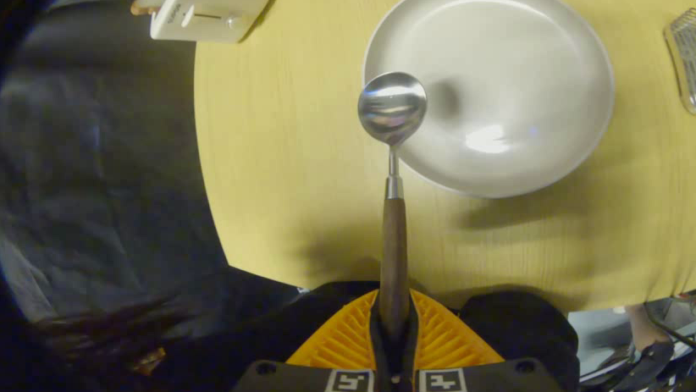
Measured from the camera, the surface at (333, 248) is 27.2 cm away.
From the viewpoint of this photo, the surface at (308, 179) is 26.7 cm away.
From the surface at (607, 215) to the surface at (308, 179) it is 25.8 cm.
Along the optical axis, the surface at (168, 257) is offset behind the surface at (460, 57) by 33.8 cm.
